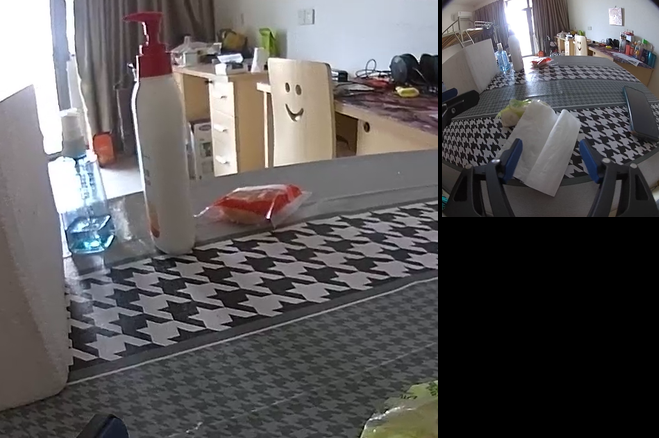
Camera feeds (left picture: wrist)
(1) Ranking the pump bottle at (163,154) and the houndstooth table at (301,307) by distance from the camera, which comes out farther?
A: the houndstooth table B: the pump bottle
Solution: B
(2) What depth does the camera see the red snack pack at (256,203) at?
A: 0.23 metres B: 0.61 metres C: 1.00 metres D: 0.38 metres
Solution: D
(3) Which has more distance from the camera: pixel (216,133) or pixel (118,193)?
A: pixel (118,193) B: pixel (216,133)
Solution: A
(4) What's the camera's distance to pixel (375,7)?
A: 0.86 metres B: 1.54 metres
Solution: B
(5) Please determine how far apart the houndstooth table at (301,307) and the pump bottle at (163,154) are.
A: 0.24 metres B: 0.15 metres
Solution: B
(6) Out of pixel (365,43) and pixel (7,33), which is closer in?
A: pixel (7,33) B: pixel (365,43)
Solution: B
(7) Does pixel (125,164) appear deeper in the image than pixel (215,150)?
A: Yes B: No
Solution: A
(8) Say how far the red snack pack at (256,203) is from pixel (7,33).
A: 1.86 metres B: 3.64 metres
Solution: B
